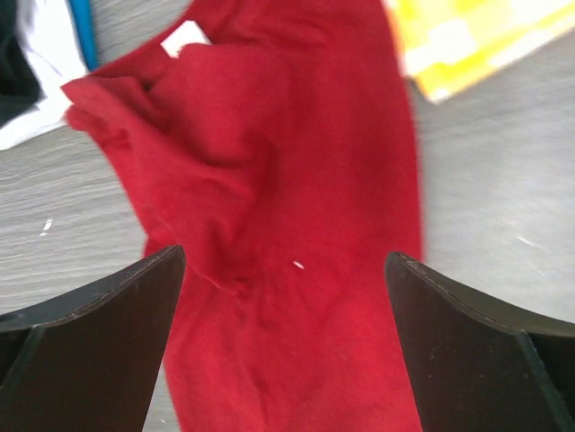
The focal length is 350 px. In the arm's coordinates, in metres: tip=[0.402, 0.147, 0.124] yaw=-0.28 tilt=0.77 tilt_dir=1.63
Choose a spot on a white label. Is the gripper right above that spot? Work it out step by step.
White label: at (189, 33)
Spot straight below the gripper: (327, 221)
Gap right in the picture ≈ -0.095 m
Gap up in the picture ≈ 0.124 m
Picture right, in the arm's axes = (cos(yaw), sin(yaw)) = (cos(-0.28), sin(-0.28)) = (0.961, -0.276)
Picture up, in the arm's axes = (-sin(yaw), cos(yaw)) = (0.276, 0.961)
Move = gap right · picture right + gap up · picture up = -0.095 · (0.961, -0.276) + 0.124 · (0.276, 0.961) = (-0.057, 0.145) m
New position = tip + move = (0.402, 0.147) + (-0.057, 0.145) = (0.345, 0.292) m
Distance to move = √((-0.057)² + 0.145²) = 0.156 m
Lined up (within 0.02 m)? 0.156 ≥ 0.02, so no
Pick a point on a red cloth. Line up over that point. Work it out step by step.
Red cloth: at (260, 148)
Spot straight below the gripper: (327, 221)
Gap right in the picture ≈ -0.044 m
Gap up in the picture ≈ 0.048 m
Picture right, in the arm's axes = (cos(yaw), sin(yaw)) = (cos(-0.28), sin(-0.28)) = (0.961, -0.276)
Picture up, in the arm's axes = (-sin(yaw), cos(yaw)) = (0.276, 0.961)
Move = gap right · picture right + gap up · picture up = -0.044 · (0.961, -0.276) + 0.048 · (0.276, 0.961) = (-0.029, 0.058) m
New position = tip + move = (0.402, 0.147) + (-0.029, 0.058) = (0.373, 0.205) m
Distance to move = √((-0.029)² + 0.058²) = 0.065 m
Lined up before the move (within 0.02 m)? 0.065 ≥ 0.02, so no
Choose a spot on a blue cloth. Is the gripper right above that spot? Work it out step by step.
Blue cloth: at (91, 54)
Spot straight below the gripper: (327, 221)
Gap right in the picture ≈ -0.186 m
Gap up in the picture ≈ 0.119 m
Picture right, in the arm's axes = (cos(yaw), sin(yaw)) = (cos(-0.28), sin(-0.28)) = (0.961, -0.276)
Picture up, in the arm's axes = (-sin(yaw), cos(yaw)) = (0.276, 0.961)
Move = gap right · picture right + gap up · picture up = -0.186 · (0.961, -0.276) + 0.119 · (0.276, 0.961) = (-0.146, 0.166) m
New position = tip + move = (0.402, 0.147) + (-0.146, 0.166) = (0.256, 0.313) m
Distance to move = √((-0.146)² + 0.166²) = 0.221 m
Lined up (within 0.02 m)? 0.221 ≥ 0.02, so no
